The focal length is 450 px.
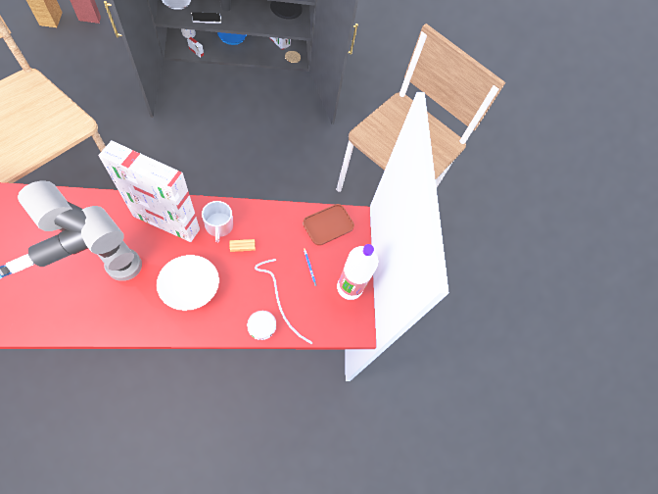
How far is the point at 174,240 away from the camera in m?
1.49

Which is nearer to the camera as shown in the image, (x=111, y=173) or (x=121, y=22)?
(x=111, y=173)

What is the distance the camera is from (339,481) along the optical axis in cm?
185.5

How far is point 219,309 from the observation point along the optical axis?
141.1 cm

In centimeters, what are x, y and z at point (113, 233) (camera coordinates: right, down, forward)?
(-47.8, -2.9, 103.8)

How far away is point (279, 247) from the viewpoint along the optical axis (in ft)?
4.99

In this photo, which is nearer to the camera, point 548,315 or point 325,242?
point 325,242

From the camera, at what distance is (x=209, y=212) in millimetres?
1508

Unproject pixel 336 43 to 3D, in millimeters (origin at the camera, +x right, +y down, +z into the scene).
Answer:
(39, -1013, 2228)

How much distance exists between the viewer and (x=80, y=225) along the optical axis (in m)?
1.02

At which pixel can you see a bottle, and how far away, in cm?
[357,271], 126.1 cm

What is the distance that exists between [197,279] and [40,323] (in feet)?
1.41

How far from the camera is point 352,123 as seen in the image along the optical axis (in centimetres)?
264.9

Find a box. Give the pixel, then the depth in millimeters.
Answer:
(152, 190), 1256 millimeters

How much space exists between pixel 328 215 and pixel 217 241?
1.273 feet

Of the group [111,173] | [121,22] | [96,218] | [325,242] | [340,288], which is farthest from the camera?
[121,22]

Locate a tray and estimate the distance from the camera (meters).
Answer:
[328, 224], 1.575 meters

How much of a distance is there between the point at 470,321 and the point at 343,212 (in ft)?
3.40

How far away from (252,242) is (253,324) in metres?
0.28

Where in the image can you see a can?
[261,324]

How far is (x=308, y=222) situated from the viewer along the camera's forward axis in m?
1.57
